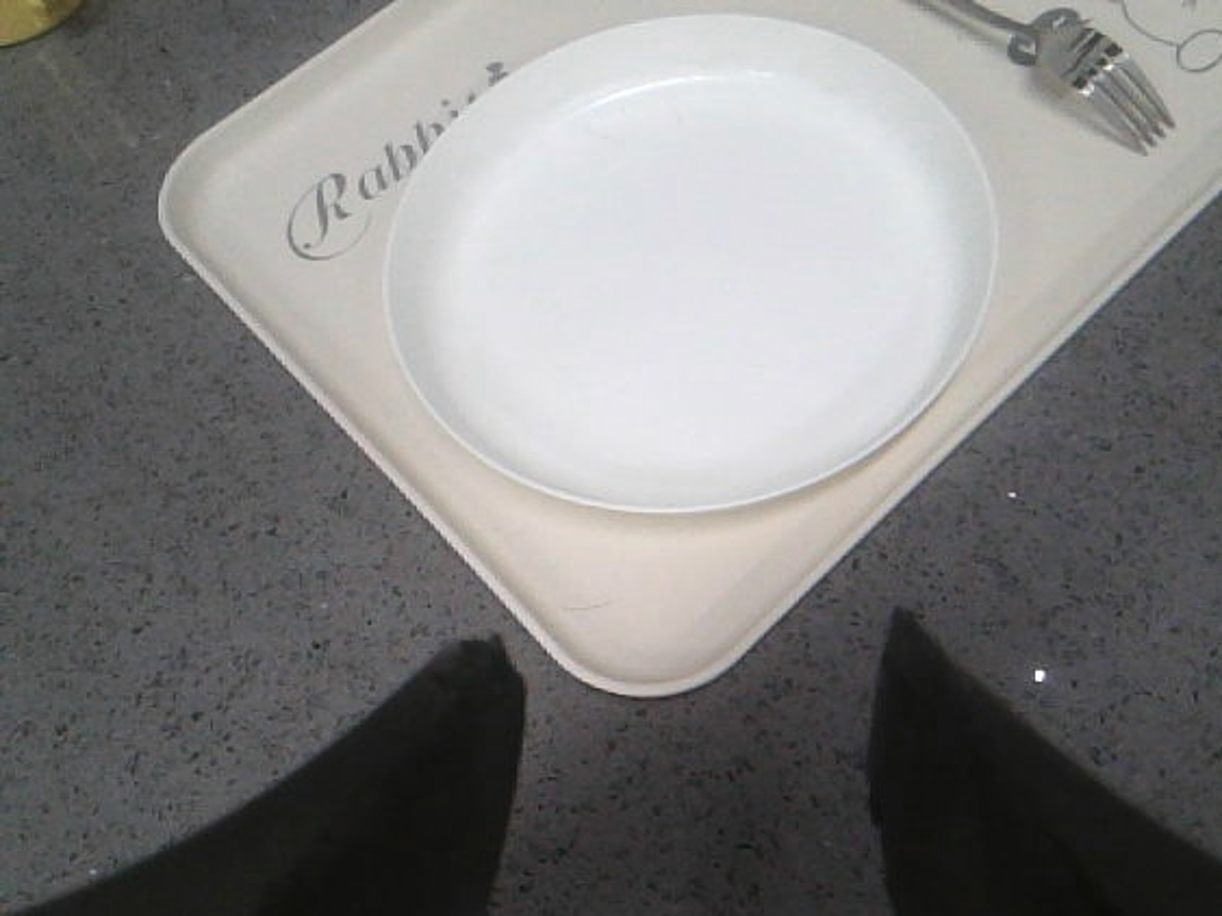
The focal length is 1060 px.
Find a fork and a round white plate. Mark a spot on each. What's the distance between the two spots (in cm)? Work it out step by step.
Fork: pixel (1073, 55), depth ≈ 35.4 cm
Round white plate: pixel (691, 255), depth ≈ 34.1 cm
Offset in the image plane ≈ 14.3 cm
Depth offset = 35.4 - 34.1 = 1.3 cm
Distance = sqrt(offset in the image plane^2 + depth offset^2) = sqrt(14.3^2 + 1.3^2) = 14.4 cm
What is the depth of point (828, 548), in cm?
29.1
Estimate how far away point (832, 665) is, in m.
0.279
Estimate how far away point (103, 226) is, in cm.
37.9
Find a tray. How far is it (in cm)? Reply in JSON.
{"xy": [276, 205], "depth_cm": 37.3}
